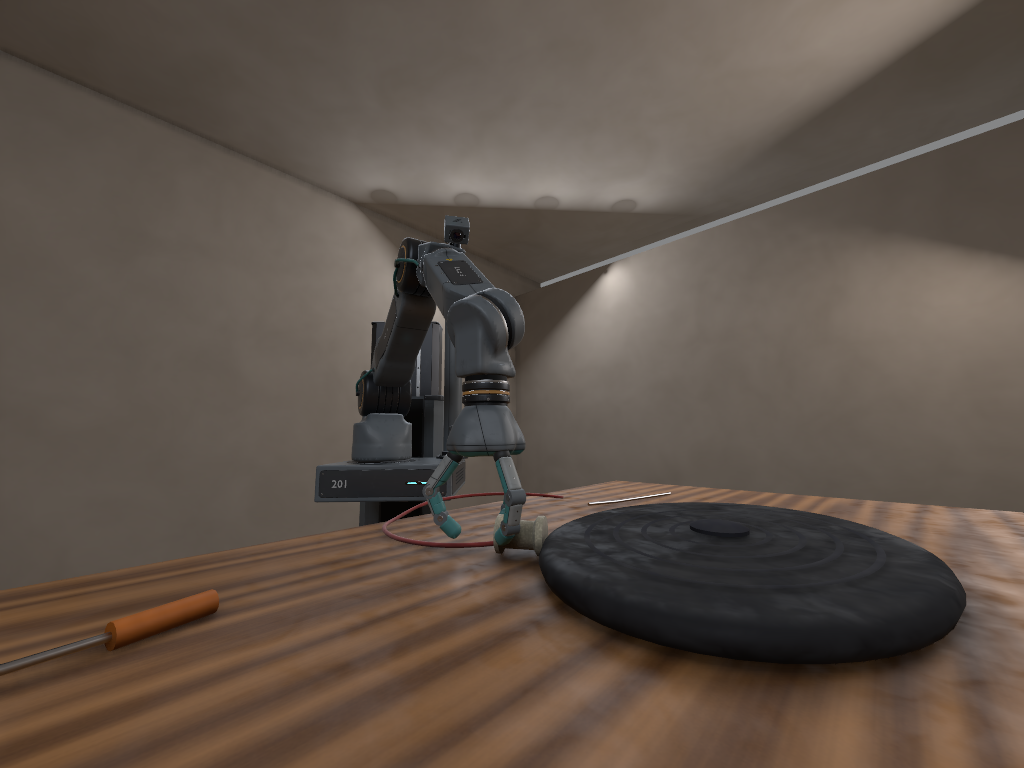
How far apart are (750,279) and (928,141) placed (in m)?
1.128

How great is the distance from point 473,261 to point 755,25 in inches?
90.96

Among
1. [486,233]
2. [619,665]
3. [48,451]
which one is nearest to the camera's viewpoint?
[619,665]

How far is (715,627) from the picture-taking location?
0.770 feet

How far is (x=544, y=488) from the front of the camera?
329.6 cm

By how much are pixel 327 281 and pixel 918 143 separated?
3520 mm

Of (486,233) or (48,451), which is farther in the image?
(486,233)

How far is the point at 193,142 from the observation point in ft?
6.655

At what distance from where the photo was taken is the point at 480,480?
3211 millimetres

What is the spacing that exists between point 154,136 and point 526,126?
1853 mm

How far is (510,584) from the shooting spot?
0.360 meters

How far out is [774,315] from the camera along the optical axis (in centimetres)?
224.9

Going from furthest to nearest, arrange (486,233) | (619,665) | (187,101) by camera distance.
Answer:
(486,233) → (187,101) → (619,665)

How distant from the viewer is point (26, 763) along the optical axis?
16.6 cm

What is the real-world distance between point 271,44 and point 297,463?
1.974m

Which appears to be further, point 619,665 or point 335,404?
point 335,404

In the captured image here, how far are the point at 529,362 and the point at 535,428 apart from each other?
60.5cm

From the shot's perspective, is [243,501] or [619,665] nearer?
[619,665]

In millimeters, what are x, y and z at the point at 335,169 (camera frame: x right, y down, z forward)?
(-1057, -1284, 2314)

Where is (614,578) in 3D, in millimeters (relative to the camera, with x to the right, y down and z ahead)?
(80, 152, 302)

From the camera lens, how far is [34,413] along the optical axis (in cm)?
155.9

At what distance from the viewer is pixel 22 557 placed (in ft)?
4.928

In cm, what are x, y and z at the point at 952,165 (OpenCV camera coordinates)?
(206.2, -102.3, 181.0)
